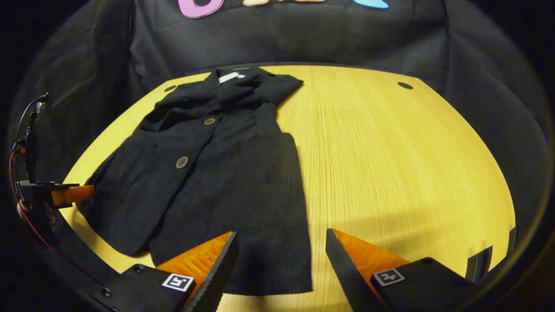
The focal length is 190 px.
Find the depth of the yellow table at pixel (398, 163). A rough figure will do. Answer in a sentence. Its depth is about 9 in.
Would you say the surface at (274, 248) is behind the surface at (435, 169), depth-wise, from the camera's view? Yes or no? no
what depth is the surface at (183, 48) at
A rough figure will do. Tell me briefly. Estimated at 29 in.
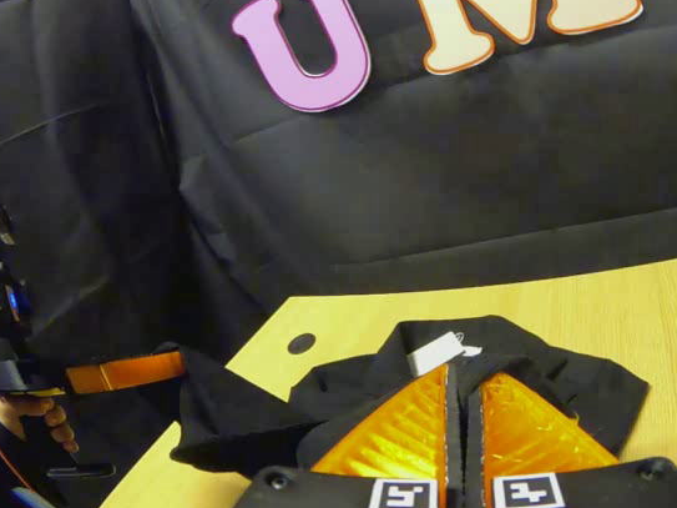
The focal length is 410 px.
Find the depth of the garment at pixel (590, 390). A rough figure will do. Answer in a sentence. Its depth is about 12 in.
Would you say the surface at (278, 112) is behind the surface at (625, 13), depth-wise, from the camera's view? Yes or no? yes
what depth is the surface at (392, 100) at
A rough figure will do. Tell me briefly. Estimated at 26 in.
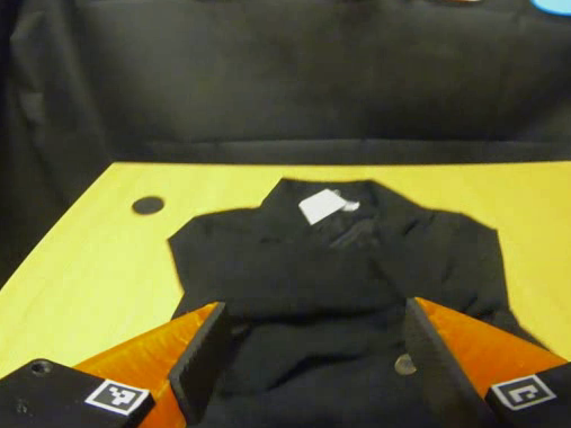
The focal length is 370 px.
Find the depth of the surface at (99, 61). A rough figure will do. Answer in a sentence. Its depth is about 27 in.
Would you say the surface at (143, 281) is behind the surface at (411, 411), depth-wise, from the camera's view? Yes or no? yes
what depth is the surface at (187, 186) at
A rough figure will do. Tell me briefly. Estimated at 22 in.
